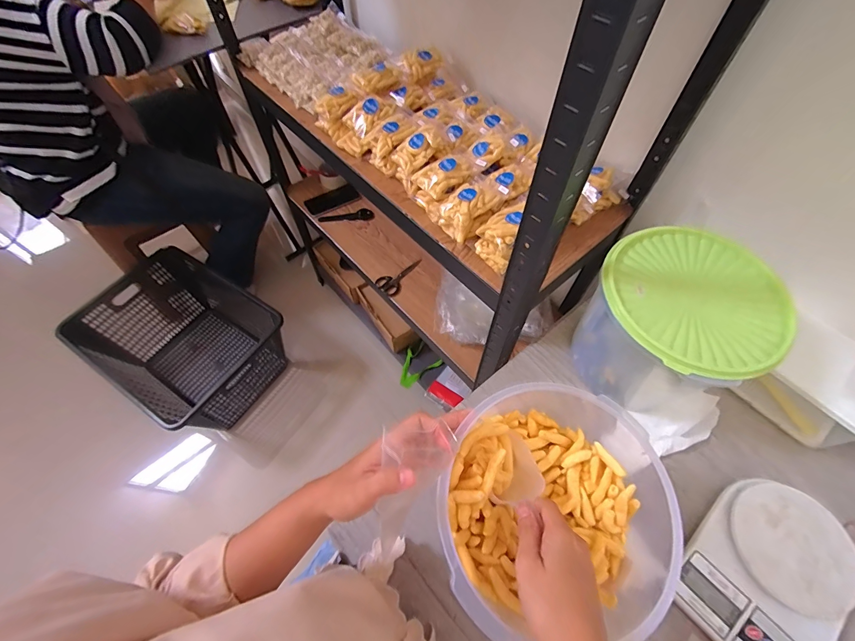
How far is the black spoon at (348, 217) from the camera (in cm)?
113.6
